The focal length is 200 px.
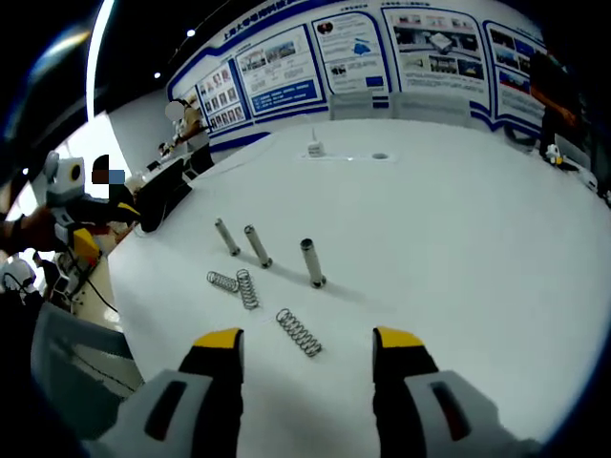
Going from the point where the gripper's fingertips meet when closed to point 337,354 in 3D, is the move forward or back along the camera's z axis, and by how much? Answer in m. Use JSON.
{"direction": "forward", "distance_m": 0.020}

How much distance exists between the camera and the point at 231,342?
0.278 feet

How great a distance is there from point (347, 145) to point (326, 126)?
1.348ft

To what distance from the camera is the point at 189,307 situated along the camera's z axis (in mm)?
213

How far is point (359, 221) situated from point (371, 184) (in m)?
0.11

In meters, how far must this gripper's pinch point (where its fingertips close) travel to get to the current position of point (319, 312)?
0.06

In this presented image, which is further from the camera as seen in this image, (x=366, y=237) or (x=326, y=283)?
(x=366, y=237)

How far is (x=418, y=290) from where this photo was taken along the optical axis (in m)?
0.17

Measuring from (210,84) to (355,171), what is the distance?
3.51 metres

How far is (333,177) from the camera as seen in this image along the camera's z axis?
0.39 meters

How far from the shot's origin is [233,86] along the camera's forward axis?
86.44 inches

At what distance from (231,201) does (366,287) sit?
0.35m

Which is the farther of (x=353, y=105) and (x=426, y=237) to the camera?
(x=353, y=105)

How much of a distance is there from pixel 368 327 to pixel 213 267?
0.22m

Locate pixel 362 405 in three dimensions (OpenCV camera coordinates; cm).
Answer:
(3.9, 12.6, 10.7)

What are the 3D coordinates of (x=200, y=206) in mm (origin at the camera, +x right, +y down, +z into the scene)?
(-273, -75, 450)

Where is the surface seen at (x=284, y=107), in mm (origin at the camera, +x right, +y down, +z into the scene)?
(-321, -1640, 2160)

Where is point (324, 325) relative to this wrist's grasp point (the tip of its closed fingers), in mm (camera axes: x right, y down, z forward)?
(9, 19, 43)

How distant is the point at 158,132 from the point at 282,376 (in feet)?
16.30

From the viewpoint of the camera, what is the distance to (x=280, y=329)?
0.17 metres

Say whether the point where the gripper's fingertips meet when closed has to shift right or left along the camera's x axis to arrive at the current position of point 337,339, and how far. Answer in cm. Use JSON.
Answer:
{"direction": "right", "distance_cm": 2.0}

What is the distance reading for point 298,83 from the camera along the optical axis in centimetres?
184.3

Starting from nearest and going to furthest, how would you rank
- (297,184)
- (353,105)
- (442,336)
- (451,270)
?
(442,336)
(451,270)
(297,184)
(353,105)

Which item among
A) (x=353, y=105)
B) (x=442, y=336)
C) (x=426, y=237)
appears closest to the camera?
(x=442, y=336)

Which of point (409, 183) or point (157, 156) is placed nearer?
point (409, 183)

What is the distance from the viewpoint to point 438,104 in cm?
65.0

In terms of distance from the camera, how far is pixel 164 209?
47.1cm
